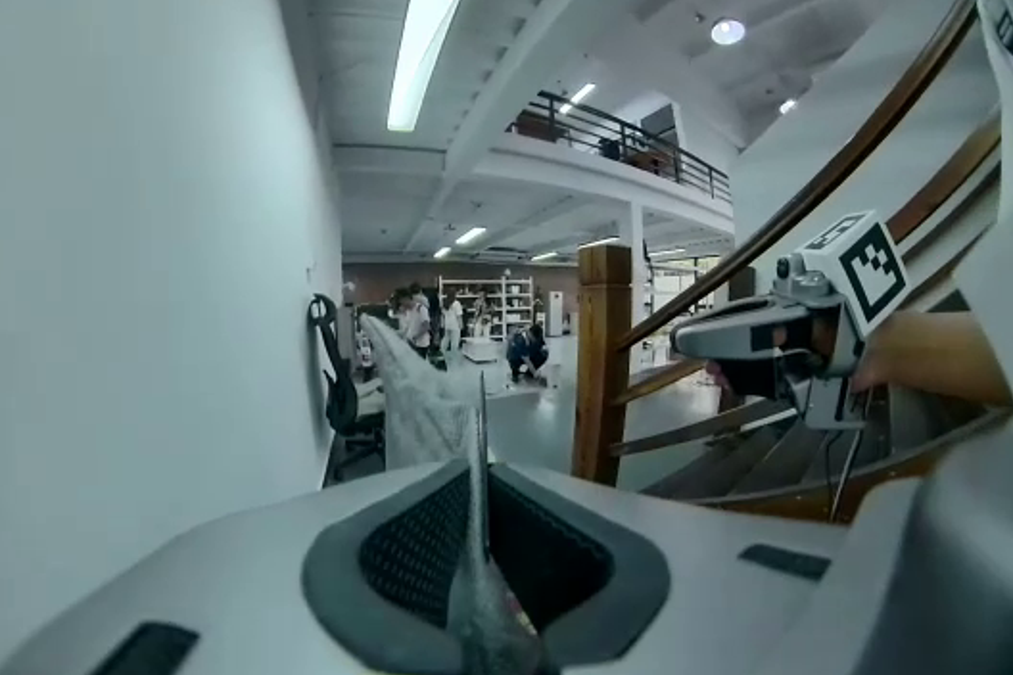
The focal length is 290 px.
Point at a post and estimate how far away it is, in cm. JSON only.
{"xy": [605, 269], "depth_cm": 98.9}
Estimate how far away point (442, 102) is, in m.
1.86
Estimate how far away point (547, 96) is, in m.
3.03
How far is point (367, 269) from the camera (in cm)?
566.1
